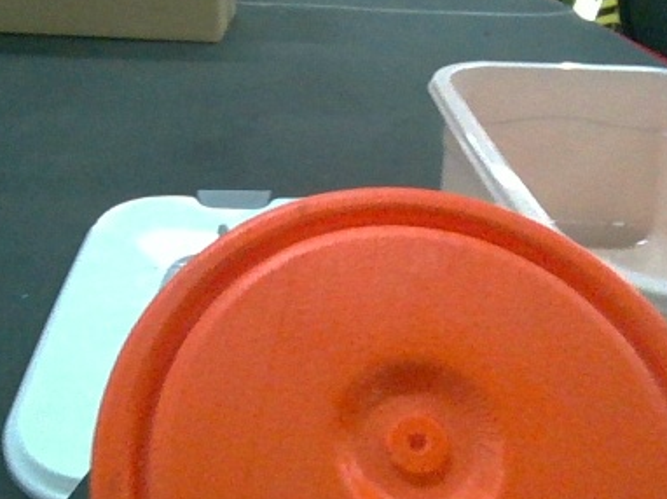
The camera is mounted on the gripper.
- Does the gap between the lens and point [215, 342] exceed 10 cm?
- No
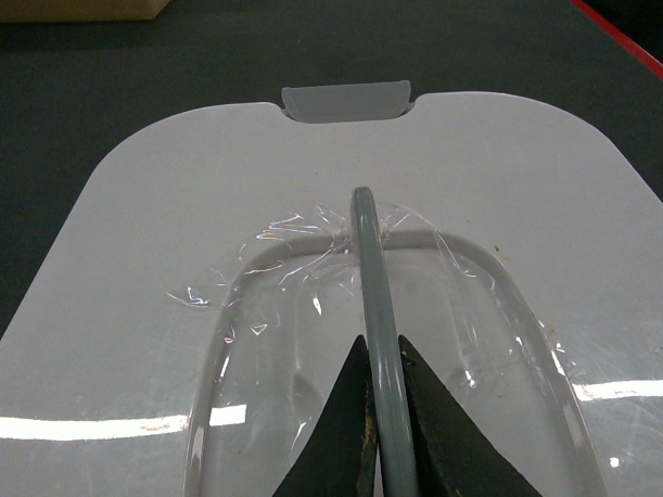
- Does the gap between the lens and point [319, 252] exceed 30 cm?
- No
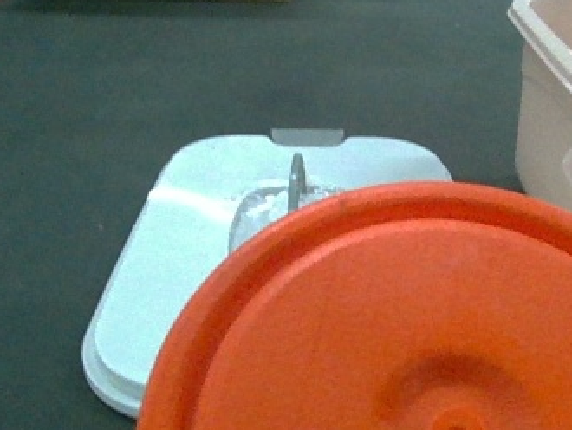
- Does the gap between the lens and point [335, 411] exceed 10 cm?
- No
